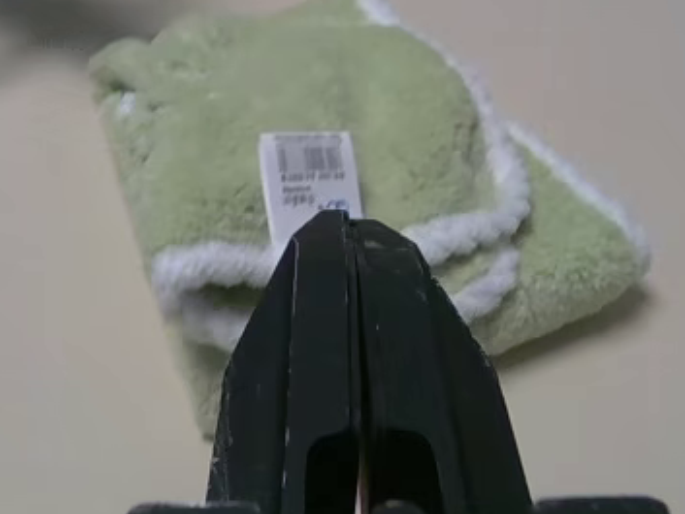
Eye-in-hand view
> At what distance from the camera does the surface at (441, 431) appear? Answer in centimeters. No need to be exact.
8 centimeters
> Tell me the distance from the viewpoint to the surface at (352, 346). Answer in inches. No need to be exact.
4 inches
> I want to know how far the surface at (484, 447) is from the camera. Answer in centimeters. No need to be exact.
8 centimeters
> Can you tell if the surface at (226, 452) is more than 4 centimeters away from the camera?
yes
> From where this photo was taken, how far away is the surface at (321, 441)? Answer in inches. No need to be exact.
3 inches
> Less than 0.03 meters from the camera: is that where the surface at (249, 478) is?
no
